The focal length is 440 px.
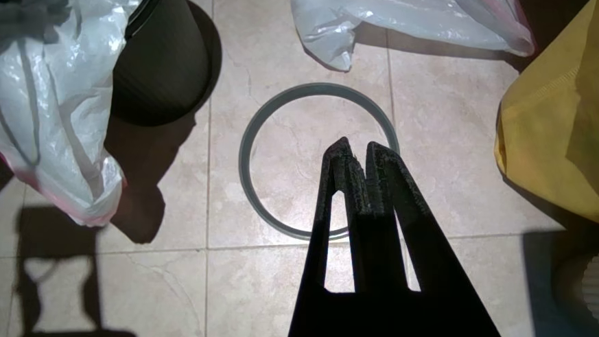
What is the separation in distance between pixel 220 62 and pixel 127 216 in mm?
289

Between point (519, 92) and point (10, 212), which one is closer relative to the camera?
point (519, 92)

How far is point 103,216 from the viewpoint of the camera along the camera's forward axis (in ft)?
1.715

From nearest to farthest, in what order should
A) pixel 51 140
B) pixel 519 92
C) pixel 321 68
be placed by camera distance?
pixel 51 140 < pixel 519 92 < pixel 321 68

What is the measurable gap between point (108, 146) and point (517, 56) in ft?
2.240

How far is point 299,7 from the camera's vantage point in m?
0.699

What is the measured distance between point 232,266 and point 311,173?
0.184 meters

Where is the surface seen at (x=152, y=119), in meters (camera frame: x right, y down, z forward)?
(-0.227, -0.077, 0.702)

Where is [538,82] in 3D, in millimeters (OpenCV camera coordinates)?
(312, -112, 547)

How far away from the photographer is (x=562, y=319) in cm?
59.3

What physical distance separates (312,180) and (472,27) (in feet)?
1.123

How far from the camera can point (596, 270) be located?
512 mm

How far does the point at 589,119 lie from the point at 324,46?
0.385m

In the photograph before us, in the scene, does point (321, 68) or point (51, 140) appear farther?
point (321, 68)

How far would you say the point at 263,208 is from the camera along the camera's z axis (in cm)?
67.9

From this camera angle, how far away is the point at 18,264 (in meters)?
0.704

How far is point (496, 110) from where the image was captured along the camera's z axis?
678mm

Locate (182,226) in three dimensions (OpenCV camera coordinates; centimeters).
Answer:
(-17.8, 9.0, 68.9)

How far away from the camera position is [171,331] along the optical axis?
654 millimetres

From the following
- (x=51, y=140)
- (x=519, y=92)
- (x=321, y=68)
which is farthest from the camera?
(x=321, y=68)

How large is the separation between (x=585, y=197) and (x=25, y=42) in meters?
0.661

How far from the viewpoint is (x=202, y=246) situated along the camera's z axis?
0.679 m
